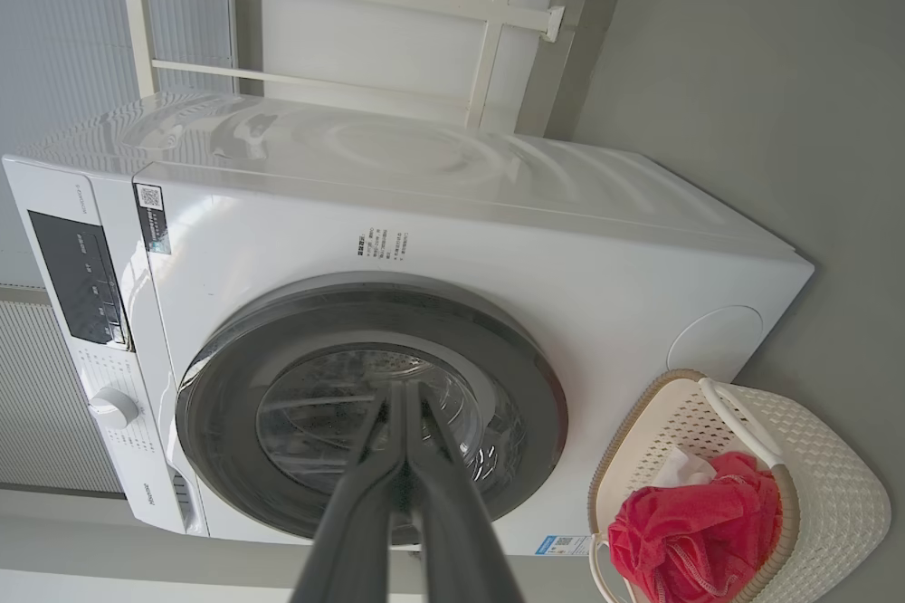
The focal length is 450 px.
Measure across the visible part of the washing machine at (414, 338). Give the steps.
Physical size ~ 79.8 cm
Edge pixels: (50, 296), (734, 375)
Size in pixels = sqrt((734 - 50)**2 + (375 - 296)**2) = 689 px
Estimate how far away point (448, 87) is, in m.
1.260
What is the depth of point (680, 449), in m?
0.558
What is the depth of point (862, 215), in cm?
43.0
